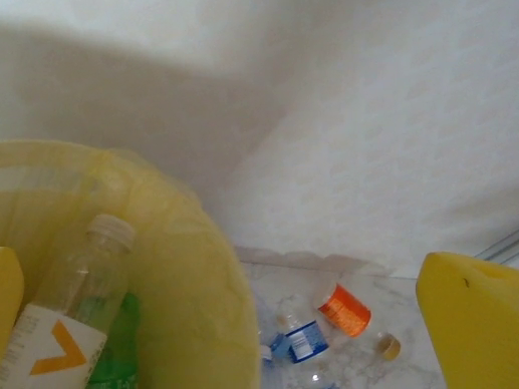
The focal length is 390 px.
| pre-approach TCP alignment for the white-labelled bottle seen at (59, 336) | Left 11.2 centimetres, then down 17.6 centimetres. |
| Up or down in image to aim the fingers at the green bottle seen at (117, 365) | Down. |
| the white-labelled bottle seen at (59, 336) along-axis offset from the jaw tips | 10.2 centimetres. |
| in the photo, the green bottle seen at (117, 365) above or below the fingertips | Below. |
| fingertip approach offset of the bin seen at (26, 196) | 18.9 centimetres. |
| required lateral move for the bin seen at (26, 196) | Left. |
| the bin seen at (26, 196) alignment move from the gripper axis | Left 15.9 centimetres, then down 11.9 centimetres. |
